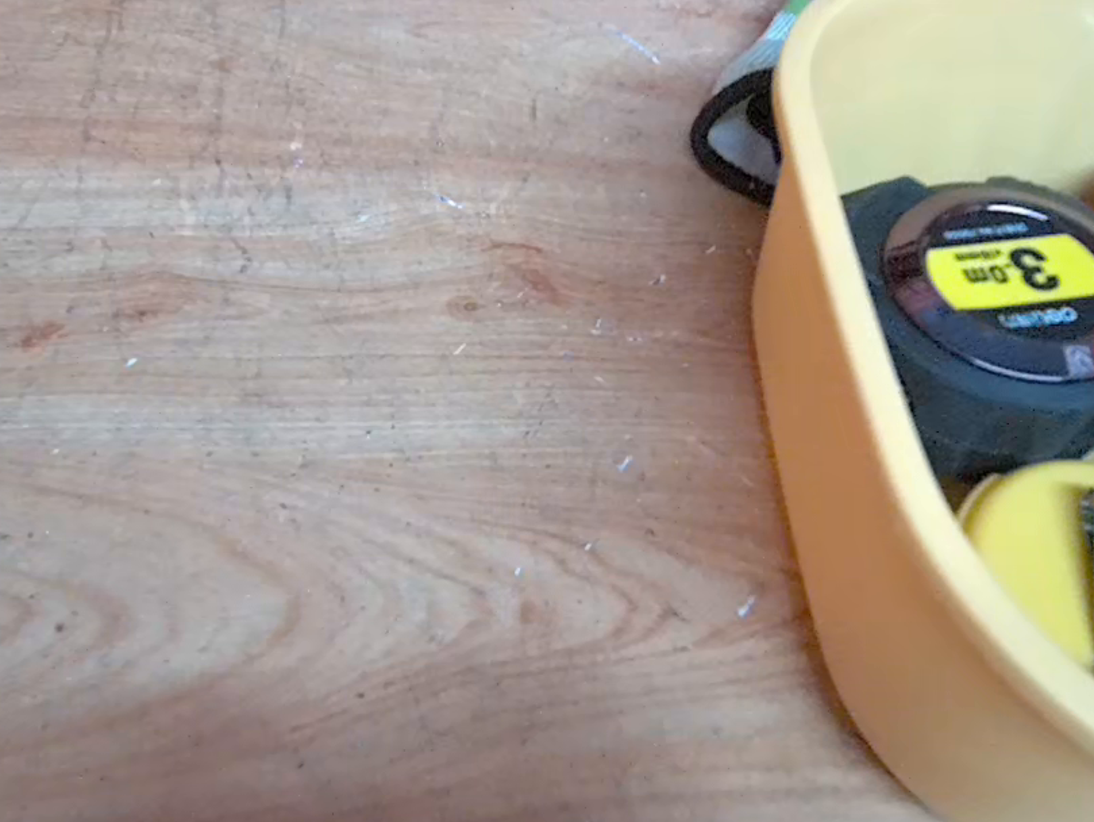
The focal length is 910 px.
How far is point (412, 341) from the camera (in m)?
0.213
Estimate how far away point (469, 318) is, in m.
0.218
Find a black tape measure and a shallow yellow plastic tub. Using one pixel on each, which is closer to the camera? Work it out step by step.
Black tape measure: pixel (1021, 311), depth ≈ 17.2 cm
Shallow yellow plastic tub: pixel (958, 69), depth ≈ 20.1 cm
Comparison: 17.2 < 20.1
Answer: black tape measure
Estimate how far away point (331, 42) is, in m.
0.281
